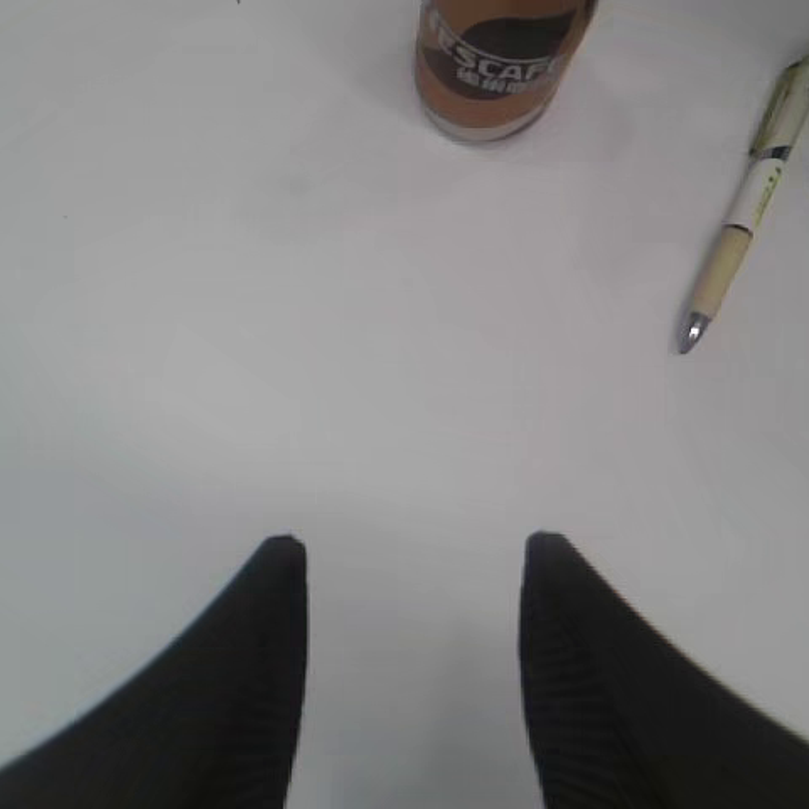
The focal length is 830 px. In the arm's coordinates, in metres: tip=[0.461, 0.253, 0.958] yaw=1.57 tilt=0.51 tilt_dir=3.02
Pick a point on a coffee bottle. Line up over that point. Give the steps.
Coffee bottle: at (492, 58)
Going straight down, the gripper lands at: (371, 533)
Error right in the picture ≈ 0.037 m
Error up in the picture ≈ 0.156 m
Picture right, in the arm's axes = (cos(yaw), sin(yaw)) = (cos(1.57), sin(1.57)) = (0.001, 1.000)
Picture up, in the arm's axes = (-sin(yaw), cos(yaw)) = (-1.000, 0.001)
Move = error right · picture right + error up · picture up = 0.037 · (0.001, 1.000) + 0.156 · (-1.000, 0.001) = (-0.156, 0.037) m
Target = tip + move = (0.461, 0.253) + (-0.156, 0.037) = (0.305, 0.290) m
Distance to move = √((-0.156)² + 0.037²) = 0.160 m
Lined up already (within 0.02 m)? 0.160 ≥ 0.02, so no
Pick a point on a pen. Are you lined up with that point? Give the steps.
Pen: at (799, 83)
Going straight down, the gripper lands at: (371, 533)
Error right in the picture ≈ 0.173 m
Error up in the picture ≈ 0.182 m
Picture right, in the arm's axes = (cos(yaw), sin(yaw)) = (cos(1.57), sin(1.57)) = (0.001, 1.000)
Picture up, in the arm's axes = (-sin(yaw), cos(yaw)) = (-1.000, 0.001)
Move = error right · picture right + error up · picture up = 0.173 · (0.001, 1.000) + 0.182 · (-1.000, 0.001) = (-0.182, 0.173) m
Target = tip + move = (0.461, 0.253) + (-0.182, 0.173) = (0.279, 0.426) m
Distance to move = √((-0.182)² + 0.173²) = 0.251 m
Lined up (within 0.02 m)? 0.251 ≥ 0.02, so no
